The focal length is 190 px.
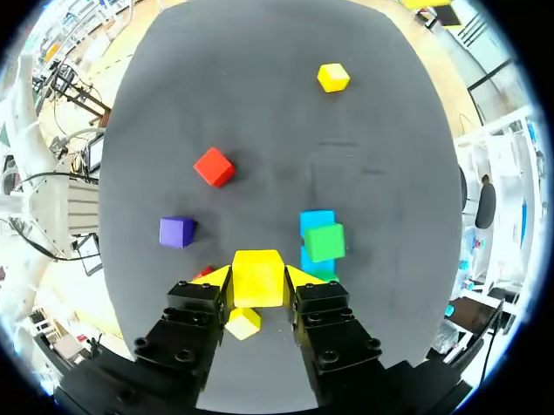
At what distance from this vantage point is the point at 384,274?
218mm

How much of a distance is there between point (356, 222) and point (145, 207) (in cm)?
27.4

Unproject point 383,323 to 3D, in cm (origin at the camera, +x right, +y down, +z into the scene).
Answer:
(17.7, 19.0, 21.9)

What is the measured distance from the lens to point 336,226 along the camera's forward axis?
15.4cm

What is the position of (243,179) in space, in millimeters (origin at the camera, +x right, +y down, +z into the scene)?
(-38, -33, 208)

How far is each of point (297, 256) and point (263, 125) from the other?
164 mm

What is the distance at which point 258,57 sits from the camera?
210mm

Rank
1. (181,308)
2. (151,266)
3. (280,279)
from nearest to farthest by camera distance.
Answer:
1. (181,308)
2. (280,279)
3. (151,266)

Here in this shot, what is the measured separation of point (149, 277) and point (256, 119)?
0.259 meters

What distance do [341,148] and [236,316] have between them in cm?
23.7

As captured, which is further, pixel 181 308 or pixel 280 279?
pixel 280 279

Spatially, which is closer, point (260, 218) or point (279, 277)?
point (279, 277)

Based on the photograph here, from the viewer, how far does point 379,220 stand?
0.218 meters

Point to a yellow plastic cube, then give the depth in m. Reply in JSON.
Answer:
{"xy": [257, 271], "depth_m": 0.101}

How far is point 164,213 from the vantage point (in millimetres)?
201

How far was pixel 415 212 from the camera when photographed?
22.2cm

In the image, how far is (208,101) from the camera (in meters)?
0.205

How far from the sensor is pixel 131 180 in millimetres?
198
